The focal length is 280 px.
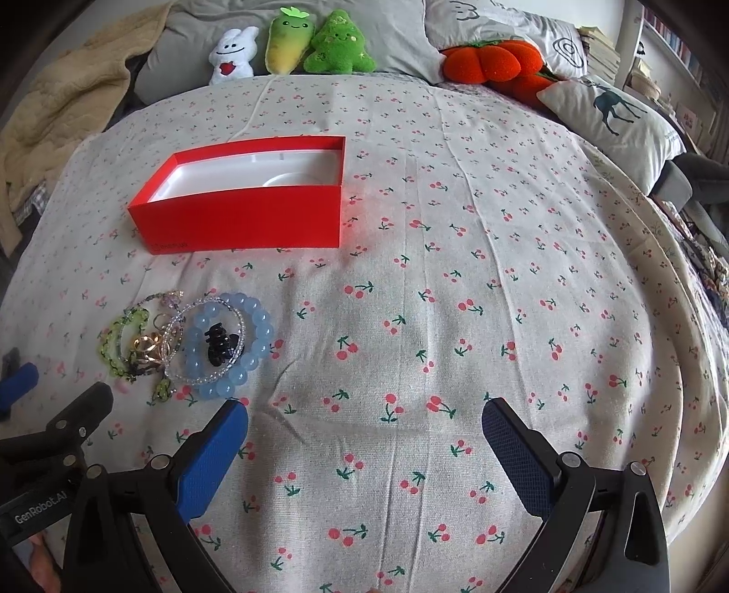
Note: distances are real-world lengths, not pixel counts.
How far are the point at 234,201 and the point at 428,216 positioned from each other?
0.533 feet

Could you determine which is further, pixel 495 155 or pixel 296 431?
pixel 495 155

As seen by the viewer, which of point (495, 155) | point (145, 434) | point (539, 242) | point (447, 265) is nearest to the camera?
point (145, 434)

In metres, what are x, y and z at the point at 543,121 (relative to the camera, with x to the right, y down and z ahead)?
(0.347, -0.390, 0.360)

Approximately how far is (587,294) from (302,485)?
0.281 meters

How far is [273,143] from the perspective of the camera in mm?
210

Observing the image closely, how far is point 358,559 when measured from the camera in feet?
0.335

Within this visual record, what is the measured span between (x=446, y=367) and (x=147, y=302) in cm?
22.7

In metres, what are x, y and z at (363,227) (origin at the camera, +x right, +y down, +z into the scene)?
(-0.002, -0.077, 0.223)

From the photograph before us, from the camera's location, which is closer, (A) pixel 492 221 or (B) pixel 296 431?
(B) pixel 296 431

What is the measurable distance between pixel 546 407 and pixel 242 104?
0.557 meters

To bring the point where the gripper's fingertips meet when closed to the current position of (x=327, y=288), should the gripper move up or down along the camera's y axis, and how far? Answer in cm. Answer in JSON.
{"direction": "up", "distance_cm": 5.8}

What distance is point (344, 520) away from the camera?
0.112 m

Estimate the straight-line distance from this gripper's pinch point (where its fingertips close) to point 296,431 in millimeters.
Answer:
41

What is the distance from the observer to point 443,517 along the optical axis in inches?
4.49

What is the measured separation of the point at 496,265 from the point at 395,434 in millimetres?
159

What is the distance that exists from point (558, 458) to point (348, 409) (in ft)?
0.347

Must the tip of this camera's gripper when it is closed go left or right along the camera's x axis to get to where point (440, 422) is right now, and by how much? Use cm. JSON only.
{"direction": "right", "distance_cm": 3.9}

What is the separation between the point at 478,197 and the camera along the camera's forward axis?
0.259 meters

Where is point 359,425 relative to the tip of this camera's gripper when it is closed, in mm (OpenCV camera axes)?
(-5, 17, 9)

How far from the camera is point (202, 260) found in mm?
196

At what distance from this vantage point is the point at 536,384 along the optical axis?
0.161 metres

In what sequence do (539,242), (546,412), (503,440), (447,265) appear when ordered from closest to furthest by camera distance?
(503,440) → (546,412) → (447,265) → (539,242)

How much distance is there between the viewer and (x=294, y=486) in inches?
4.57

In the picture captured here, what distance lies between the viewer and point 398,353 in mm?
168

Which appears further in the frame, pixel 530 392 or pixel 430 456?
pixel 530 392

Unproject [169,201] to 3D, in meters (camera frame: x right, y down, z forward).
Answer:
(-0.144, -0.088, 0.155)
